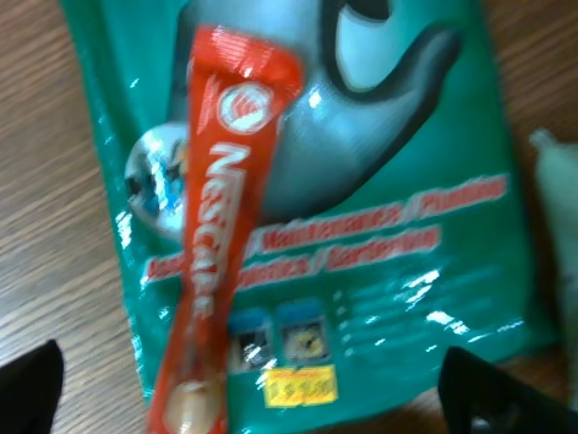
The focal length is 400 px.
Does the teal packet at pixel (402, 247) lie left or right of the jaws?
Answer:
Right
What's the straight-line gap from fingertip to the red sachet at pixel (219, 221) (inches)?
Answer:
1.8 in
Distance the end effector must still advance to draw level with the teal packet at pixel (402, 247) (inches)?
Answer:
1.7 in
